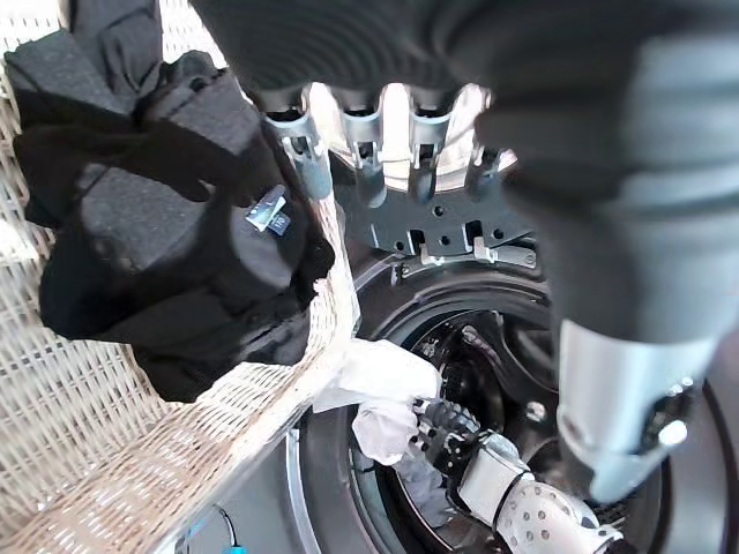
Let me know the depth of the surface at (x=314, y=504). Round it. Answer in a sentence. The picture puts the surface at (x=314, y=504) at a depth of 44 cm.
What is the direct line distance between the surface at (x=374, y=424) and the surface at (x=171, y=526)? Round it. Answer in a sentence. Between the surface at (x=374, y=424) and the surface at (x=171, y=526), the distance is 23 cm.
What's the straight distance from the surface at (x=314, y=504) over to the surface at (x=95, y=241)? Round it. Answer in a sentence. The estimated distance from the surface at (x=95, y=241) to the surface at (x=314, y=504) is 38 cm.
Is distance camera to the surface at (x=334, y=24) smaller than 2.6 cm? No.
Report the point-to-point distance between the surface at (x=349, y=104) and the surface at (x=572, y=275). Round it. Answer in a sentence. The distance of the surface at (x=349, y=104) from the surface at (x=572, y=275) is about 9 cm.
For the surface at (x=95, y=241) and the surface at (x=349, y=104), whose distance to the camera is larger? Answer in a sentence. In terms of distance to the camera, between the surface at (x=95, y=241) and the surface at (x=349, y=104) the larger belongs to the surface at (x=95, y=241).
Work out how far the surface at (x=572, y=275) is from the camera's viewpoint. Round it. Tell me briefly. The depth of the surface at (x=572, y=275) is 7 cm.
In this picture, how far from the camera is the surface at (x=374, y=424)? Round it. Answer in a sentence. The picture puts the surface at (x=374, y=424) at a depth of 41 cm.
